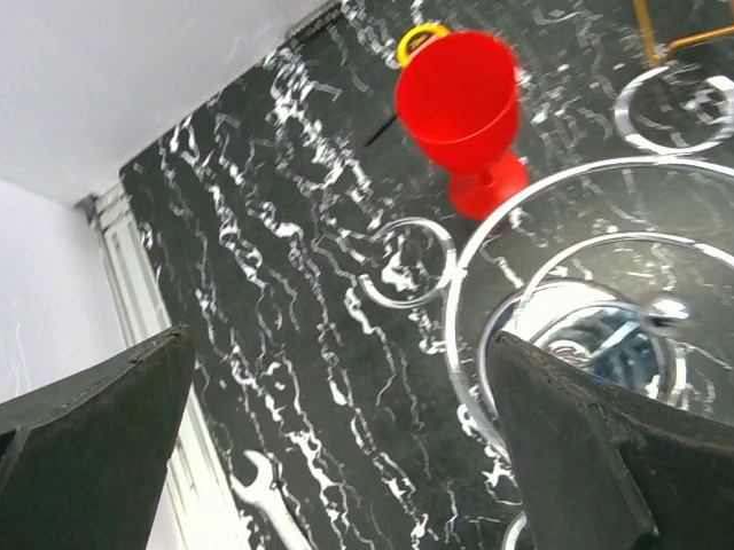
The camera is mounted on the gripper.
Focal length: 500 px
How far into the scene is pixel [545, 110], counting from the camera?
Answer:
Pixel [545, 110] appears at a camera distance of 48.7 cm.
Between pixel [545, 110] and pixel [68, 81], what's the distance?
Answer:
Measured point to point, pixel [545, 110] and pixel [68, 81] are 51.3 cm apart.
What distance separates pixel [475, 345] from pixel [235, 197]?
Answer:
Measured in 3D, the distance from pixel [475, 345] to pixel [235, 197] is 32.6 cm.
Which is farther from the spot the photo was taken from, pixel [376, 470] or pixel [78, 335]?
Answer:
Ranking pixel [376, 470] and pixel [78, 335] by depth, the farther comes out as pixel [78, 335].
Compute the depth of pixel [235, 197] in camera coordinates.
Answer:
Looking through the camera, pixel [235, 197] is about 58.4 cm away.
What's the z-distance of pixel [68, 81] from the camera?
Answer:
Looking through the camera, pixel [68, 81] is about 53.9 cm away.
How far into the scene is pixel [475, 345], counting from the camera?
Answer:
The camera sees pixel [475, 345] at a depth of 45.0 cm.
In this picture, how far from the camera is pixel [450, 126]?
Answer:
The image puts pixel [450, 126] at a depth of 40.5 cm.
